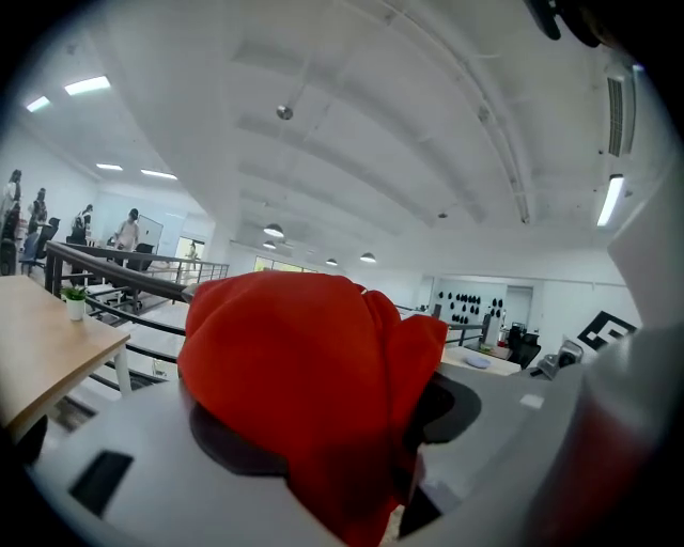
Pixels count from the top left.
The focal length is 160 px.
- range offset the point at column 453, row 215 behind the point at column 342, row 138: 136cm
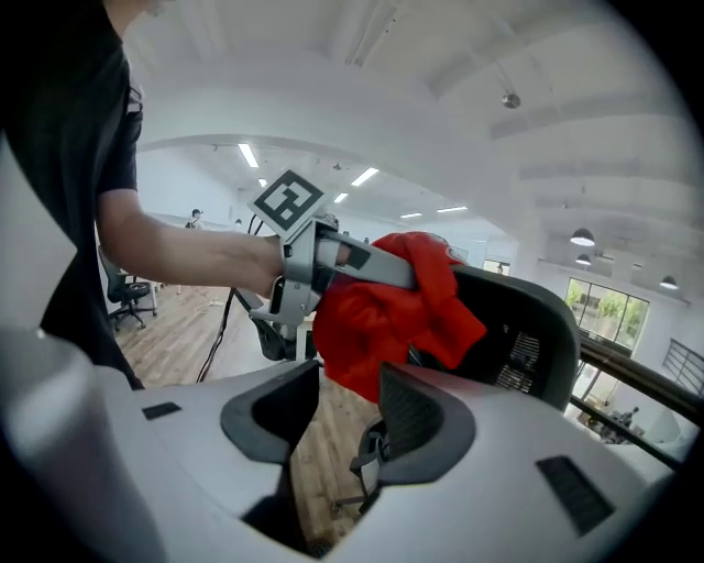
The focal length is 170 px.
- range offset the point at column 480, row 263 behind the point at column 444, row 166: 263cm
